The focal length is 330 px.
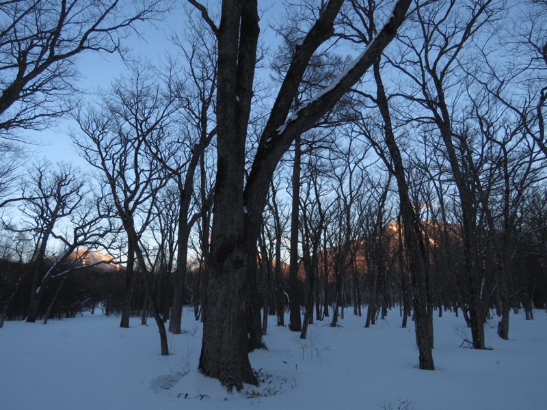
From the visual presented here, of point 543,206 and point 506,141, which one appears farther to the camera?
point 543,206

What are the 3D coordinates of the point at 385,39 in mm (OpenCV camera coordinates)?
(1570, -2329, 4699)

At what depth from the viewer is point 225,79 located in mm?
4922

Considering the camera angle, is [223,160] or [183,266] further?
[183,266]

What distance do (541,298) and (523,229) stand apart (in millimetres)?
16774

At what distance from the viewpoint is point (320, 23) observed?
484cm

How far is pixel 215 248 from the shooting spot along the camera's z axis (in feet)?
14.6

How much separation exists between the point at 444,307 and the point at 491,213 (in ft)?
104

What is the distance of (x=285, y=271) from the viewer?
146 feet

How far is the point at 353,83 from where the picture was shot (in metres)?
4.73

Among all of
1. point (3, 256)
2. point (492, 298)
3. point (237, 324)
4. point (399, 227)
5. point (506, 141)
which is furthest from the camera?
point (492, 298)

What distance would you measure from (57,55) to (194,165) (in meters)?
4.07

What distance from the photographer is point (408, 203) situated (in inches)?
261

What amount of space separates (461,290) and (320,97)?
492 inches

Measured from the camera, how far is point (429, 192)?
1975 centimetres

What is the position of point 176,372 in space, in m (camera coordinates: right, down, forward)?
(-1.61, 2.79, 5.55)

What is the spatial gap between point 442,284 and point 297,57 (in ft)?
110

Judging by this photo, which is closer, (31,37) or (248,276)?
(248,276)

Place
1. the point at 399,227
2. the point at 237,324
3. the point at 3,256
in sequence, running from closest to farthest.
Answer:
the point at 237,324 < the point at 399,227 < the point at 3,256

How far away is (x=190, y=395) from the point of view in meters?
4.06

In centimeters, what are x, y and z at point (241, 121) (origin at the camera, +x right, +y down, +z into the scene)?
(-48, -128, 509)

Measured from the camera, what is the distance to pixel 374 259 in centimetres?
2011

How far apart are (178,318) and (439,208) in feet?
59.8
